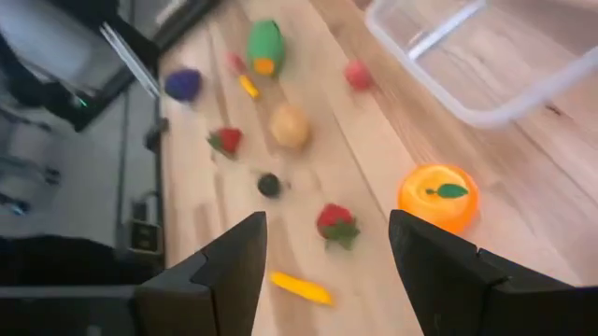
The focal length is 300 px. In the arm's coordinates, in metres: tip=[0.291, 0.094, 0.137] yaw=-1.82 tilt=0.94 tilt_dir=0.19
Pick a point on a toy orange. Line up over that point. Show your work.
Toy orange: pixel (439, 194)
Spot straight below the gripper: (418, 273)
Gap right in the image ≈ 0.029 m
Gap up in the image ≈ 0.043 m
Image right, in the arm's axes = (cos(yaw), sin(yaw)) = (cos(-1.82), sin(-1.82)) = (-0.247, -0.969)
Image up, in the arm's axes = (-sin(yaw), cos(yaw)) = (0.969, -0.247)
Move = gap right * image right + gap up * image up = 0.029 * (-0.247, -0.969) + 0.043 * (0.969, -0.247) = (0.035, -0.039) m
Goal = tip + move = (0.291, 0.094) + (0.035, -0.039) = (0.326, 0.055) m
Distance to move = sqrt(0.035^2 + (-0.039)^2) = 0.052 m
Lined up to begin with (within 0.02 m)? 0.052 >= 0.02, so no
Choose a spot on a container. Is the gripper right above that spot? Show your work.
Container: pixel (497, 52)
Spot straight below the gripper: (418, 273)
Gap right in the image ≈ 0.096 m
Gap up in the image ≈ 0.175 m
Image right, in the arm's axes = (cos(yaw), sin(yaw)) = (cos(-1.82), sin(-1.82)) = (-0.247, -0.969)
Image up, in the arm's axes = (-sin(yaw), cos(yaw)) = (0.969, -0.247)
Move = gap right * image right + gap up * image up = 0.096 * (-0.247, -0.969) + 0.175 * (0.969, -0.247) = (0.146, -0.136) m
Goal = tip + move = (0.291, 0.094) + (0.146, -0.136) = (0.437, -0.042) m
Distance to move = sqrt(0.146^2 + (-0.136)^2) = 0.200 m
Lined up (within 0.02 m)? 0.200 >= 0.02, so no
